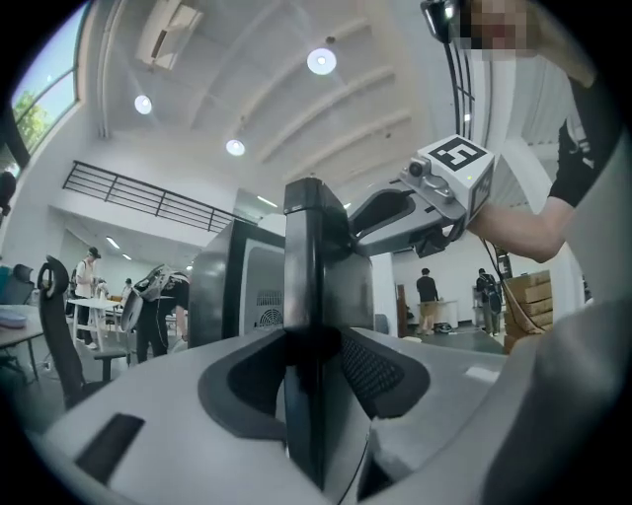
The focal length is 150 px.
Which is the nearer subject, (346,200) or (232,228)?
(232,228)

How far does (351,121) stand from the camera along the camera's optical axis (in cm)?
393.4

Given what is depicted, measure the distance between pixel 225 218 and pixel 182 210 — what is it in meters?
1.29

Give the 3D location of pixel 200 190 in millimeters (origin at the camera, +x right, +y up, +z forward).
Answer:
(-3474, 1917, 3696)

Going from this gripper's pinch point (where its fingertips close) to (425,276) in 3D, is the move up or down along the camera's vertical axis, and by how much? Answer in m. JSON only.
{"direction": "down", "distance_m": 0.529}

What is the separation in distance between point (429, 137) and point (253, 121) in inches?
237.32

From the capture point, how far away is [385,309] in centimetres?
206.2

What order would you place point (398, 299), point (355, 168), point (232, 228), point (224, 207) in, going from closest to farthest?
point (232, 228), point (398, 299), point (224, 207), point (355, 168)

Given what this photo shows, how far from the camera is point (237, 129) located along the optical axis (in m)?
3.65

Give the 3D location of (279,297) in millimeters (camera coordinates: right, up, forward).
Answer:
(-112, -141, 460)

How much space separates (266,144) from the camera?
4.62 metres

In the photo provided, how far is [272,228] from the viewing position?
4.37 metres

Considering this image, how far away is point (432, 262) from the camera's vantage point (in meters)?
3.79

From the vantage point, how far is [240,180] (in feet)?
15.73

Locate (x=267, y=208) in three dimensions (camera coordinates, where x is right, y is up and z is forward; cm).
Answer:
(-202.1, 190.2, 598.6)

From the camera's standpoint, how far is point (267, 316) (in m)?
0.41

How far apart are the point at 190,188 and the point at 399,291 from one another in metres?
6.38

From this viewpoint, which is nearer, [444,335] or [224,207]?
[444,335]

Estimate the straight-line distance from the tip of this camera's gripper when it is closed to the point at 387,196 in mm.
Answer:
157

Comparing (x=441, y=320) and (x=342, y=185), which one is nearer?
(x=441, y=320)

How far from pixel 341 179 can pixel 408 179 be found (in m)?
6.91

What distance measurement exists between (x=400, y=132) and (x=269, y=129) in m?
4.47

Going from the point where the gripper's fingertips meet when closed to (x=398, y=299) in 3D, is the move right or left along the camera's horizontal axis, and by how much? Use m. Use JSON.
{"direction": "right", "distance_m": 1.995}

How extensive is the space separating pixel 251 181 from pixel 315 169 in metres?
2.66

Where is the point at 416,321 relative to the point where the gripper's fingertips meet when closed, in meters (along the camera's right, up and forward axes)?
(2.959, -1.935, 3.554)

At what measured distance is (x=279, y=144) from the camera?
4.57 metres

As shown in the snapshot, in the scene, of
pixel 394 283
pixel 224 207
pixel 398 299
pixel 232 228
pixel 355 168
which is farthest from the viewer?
pixel 355 168
